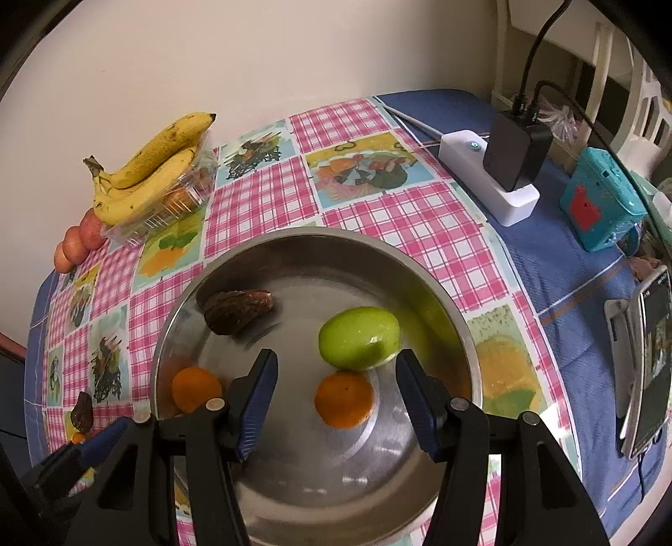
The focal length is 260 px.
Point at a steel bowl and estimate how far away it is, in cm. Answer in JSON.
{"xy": [313, 482], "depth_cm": 14.4}
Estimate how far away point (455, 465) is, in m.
0.05
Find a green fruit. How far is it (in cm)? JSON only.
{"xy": [360, 338], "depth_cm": 14.9}
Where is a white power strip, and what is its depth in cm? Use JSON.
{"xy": [463, 148], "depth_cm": 21.3}
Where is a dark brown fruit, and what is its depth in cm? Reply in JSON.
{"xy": [227, 311], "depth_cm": 18.2}
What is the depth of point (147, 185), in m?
0.24
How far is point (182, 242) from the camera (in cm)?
26.1
